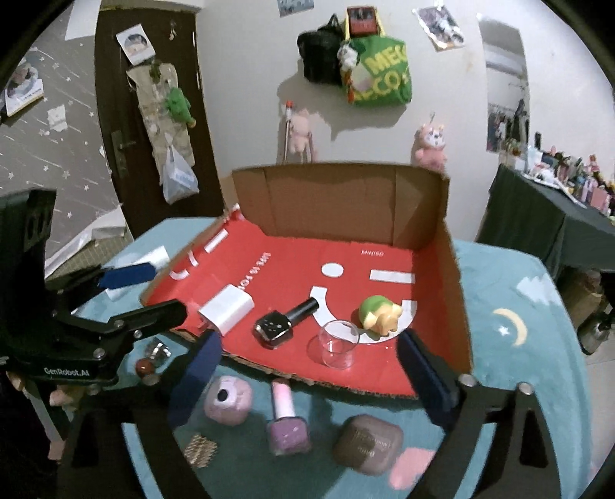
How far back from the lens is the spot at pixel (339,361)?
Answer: about 22.4 centimetres
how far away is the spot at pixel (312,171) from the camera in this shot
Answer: about 34.2 centimetres
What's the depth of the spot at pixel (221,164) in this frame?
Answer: about 150.3 centimetres
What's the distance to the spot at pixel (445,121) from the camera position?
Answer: about 90.3 centimetres
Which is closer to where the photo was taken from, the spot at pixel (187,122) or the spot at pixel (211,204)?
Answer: the spot at pixel (187,122)
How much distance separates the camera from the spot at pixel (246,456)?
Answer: about 15.0 centimetres
